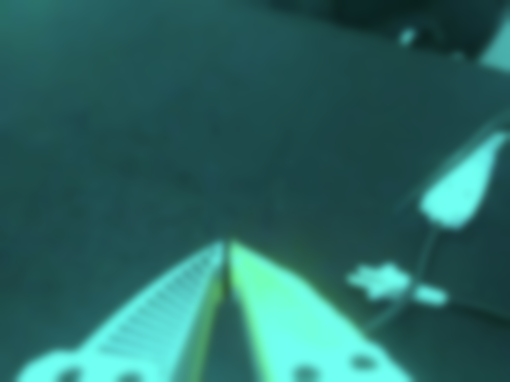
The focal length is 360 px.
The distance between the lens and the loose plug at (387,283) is 190 millimeters.
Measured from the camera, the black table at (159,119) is 270 millimeters away.
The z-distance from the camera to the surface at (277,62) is 331 millimeters.
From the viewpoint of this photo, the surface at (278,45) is 347 millimeters away.
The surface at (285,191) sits 241 millimeters from the camera.
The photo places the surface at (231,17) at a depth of 368 millimeters.
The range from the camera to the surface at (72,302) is 185 millimeters.
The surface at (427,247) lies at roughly 217 millimeters from the camera.
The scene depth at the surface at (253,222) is 224 millimeters.
